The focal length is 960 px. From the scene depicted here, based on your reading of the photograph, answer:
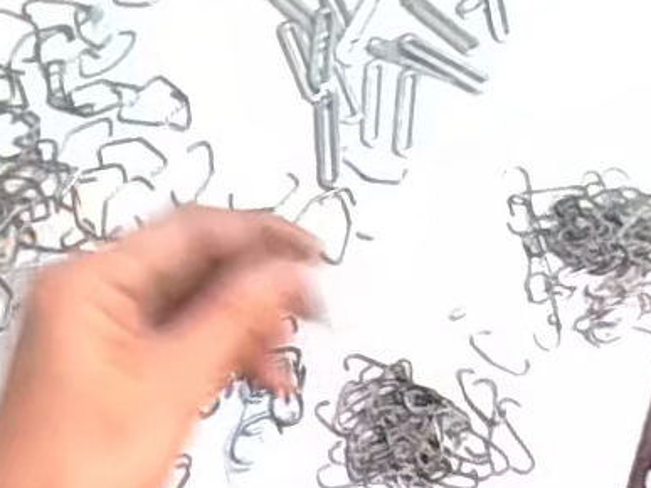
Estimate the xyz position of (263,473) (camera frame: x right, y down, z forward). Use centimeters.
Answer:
(-2.9, 10.6, 44.1)

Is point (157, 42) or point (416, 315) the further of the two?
point (157, 42)

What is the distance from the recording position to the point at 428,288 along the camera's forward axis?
1.595 ft

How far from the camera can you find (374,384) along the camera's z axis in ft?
1.501

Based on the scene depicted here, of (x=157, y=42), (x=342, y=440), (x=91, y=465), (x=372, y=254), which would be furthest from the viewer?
(x=157, y=42)

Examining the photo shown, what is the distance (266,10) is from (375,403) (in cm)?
25.0

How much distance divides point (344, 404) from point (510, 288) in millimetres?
105

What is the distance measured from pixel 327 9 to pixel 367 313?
7.77 inches

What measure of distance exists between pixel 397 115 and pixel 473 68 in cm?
5.4

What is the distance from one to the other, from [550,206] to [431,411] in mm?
132

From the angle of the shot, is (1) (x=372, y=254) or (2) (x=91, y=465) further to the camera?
(1) (x=372, y=254)

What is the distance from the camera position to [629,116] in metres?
0.525

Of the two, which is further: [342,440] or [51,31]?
[51,31]

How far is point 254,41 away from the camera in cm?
56.2

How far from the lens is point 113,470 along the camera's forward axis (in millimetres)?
244

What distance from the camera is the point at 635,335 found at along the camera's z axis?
47.2cm

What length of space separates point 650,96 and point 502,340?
0.563 ft

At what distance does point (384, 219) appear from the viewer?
0.504 meters

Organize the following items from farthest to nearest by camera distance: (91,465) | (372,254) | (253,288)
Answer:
1. (372,254)
2. (253,288)
3. (91,465)

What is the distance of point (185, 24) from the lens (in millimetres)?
568

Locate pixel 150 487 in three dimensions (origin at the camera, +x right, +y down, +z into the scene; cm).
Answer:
(-4.6, 6.4, 25.0)

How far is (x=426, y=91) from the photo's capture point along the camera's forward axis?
543mm

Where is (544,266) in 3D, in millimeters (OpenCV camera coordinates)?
(112, 12, 490)
